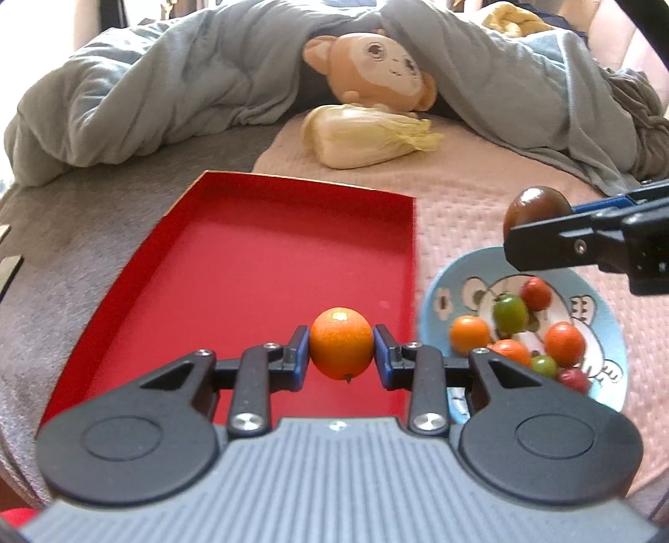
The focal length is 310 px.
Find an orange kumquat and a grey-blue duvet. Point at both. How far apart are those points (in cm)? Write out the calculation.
Orange kumquat: pixel (341, 349), depth ≈ 13.2 cm
Grey-blue duvet: pixel (167, 84), depth ≈ 37.7 cm
Difference across the image ≈ 41.2 cm
Depth difference = 37.7 - 13.2 = 24.5 cm
Total distance = sqrt(difference across the image^2 + depth difference^2) = sqrt(41.2^2 + 24.5^2) = 47.9 cm
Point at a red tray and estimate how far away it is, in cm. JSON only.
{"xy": [259, 259], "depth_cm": 28.2}
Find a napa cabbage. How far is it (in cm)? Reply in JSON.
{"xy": [368, 136], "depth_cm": 37.0}
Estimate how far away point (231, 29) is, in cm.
43.9
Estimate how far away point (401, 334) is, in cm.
23.1
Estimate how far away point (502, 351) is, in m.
0.19
